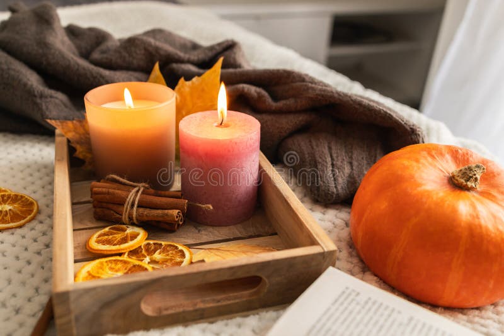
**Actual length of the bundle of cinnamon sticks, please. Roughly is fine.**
0.08 m

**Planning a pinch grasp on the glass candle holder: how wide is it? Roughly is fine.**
0.08 m

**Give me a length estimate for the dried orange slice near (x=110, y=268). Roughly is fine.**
0.05 m

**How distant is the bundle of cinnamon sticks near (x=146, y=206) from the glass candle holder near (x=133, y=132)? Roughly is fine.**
0.07 m

